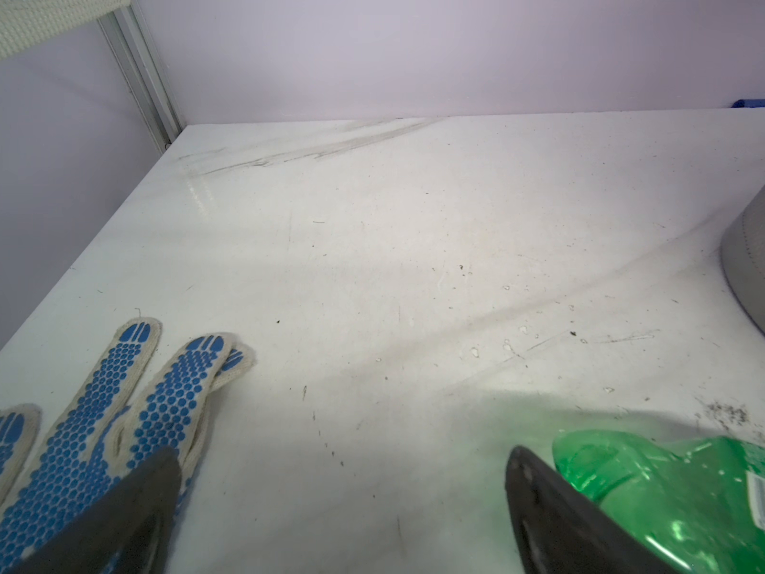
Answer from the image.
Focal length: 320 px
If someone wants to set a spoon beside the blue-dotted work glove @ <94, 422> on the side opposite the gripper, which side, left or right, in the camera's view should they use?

left

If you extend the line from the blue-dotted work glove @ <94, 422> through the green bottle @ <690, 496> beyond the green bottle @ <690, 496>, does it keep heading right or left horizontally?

right

